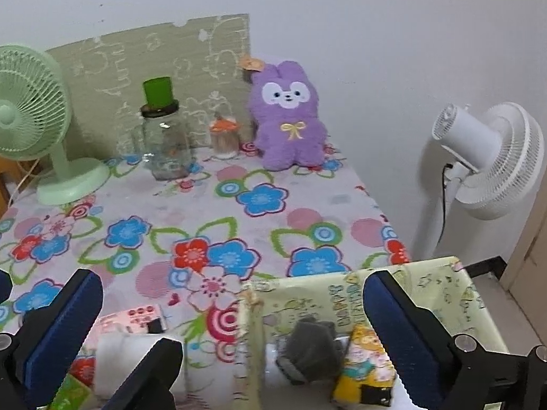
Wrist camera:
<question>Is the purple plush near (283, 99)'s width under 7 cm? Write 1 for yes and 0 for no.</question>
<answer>0</answer>
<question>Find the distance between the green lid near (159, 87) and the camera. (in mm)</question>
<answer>The depth is 535 mm.</answer>
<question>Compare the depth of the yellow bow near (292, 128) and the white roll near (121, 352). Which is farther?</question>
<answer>It's the yellow bow.</answer>
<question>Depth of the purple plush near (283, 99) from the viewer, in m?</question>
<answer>Roughly 0.583 m from the viewpoint.</answer>
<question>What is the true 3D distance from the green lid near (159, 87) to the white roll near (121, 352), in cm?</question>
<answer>Approximately 42.0 cm.</answer>
